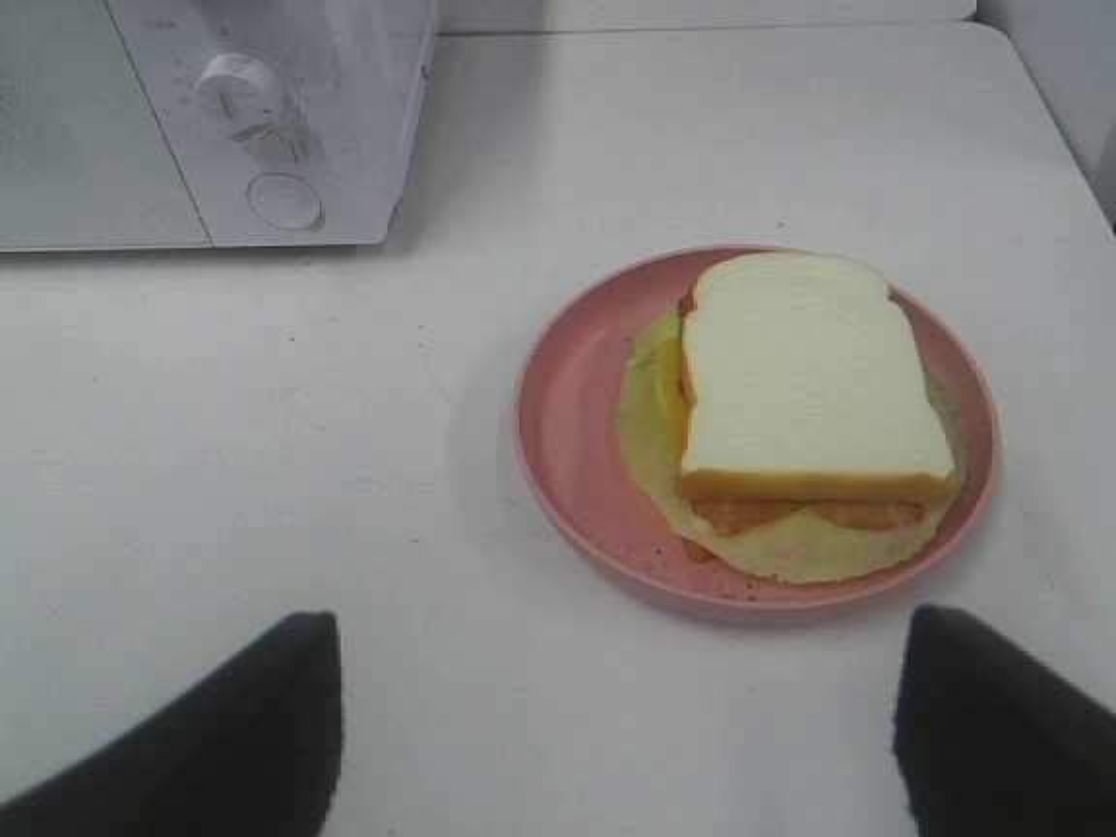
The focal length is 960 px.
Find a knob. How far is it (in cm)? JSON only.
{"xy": [243, 95], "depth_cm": 43.2}
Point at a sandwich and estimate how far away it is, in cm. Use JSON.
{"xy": [795, 444], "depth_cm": 38.2}
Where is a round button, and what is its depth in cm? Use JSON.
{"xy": [285, 202], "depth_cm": 49.7}
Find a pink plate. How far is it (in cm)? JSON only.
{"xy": [584, 485], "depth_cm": 43.2}
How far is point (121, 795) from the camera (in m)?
0.077
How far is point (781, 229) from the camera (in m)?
0.553
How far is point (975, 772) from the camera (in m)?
0.100
